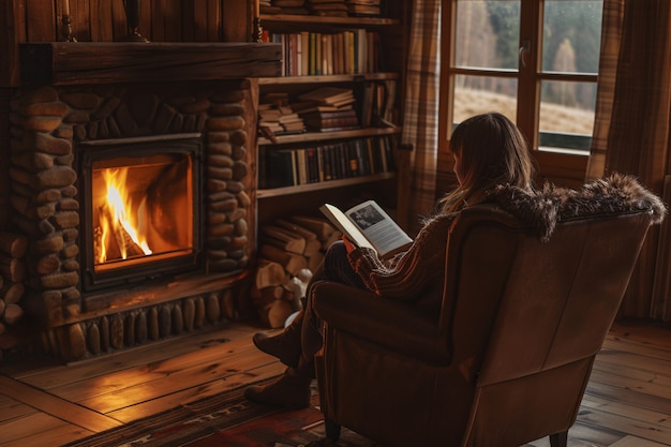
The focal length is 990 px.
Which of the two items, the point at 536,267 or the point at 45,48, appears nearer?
the point at 536,267

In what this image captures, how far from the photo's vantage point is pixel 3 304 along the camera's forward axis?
4039mm

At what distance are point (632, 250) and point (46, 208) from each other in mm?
2304

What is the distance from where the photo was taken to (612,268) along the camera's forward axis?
9.62ft

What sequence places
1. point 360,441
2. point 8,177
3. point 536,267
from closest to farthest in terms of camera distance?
point 536,267 < point 360,441 < point 8,177

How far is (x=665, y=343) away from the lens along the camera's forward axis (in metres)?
4.59

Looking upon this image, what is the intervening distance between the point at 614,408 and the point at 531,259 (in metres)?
1.31

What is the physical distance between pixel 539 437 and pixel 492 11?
9.75 feet

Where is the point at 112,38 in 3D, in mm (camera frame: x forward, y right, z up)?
(4125, -931, 773)

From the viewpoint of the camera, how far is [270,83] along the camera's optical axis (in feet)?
16.1

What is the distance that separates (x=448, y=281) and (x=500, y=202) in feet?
0.87

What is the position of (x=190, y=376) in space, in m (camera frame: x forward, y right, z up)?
(4.03, -0.59, -0.62)

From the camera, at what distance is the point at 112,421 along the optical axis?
11.6ft

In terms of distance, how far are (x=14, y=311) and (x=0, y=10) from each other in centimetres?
121

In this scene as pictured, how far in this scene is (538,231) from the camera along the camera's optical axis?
263 cm

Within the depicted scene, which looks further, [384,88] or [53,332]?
[384,88]

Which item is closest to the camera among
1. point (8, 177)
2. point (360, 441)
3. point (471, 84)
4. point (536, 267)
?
point (536, 267)

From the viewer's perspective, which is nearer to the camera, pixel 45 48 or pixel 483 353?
pixel 483 353

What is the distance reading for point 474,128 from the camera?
2.95 metres

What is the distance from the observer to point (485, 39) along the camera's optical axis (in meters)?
5.46

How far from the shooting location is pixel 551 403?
306 centimetres

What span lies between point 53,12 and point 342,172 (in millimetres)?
1948

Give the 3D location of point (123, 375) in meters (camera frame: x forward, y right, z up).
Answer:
(4.04, -0.86, -0.62)
